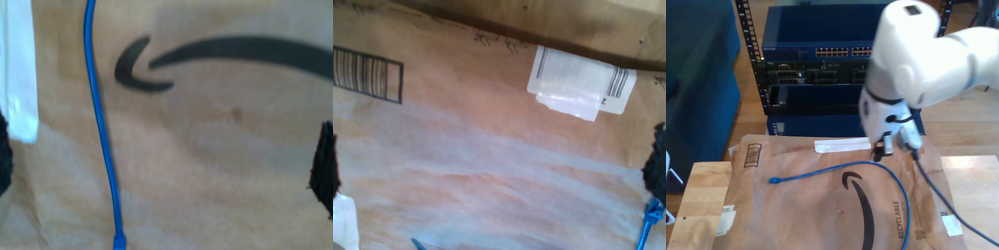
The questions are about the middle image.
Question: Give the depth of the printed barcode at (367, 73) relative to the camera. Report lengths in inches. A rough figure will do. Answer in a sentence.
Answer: The printed barcode at (367, 73) has a depth from the camera of 11 inches.

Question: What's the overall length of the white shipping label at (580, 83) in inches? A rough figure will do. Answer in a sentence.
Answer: Judging from the image, the white shipping label at (580, 83) is about 3 inches long.

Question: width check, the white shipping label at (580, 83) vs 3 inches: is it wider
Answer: no

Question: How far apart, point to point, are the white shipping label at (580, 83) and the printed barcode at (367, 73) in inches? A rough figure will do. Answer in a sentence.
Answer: The vector from the white shipping label at (580, 83) to the printed barcode at (367, 73) has a length of 7 inches.

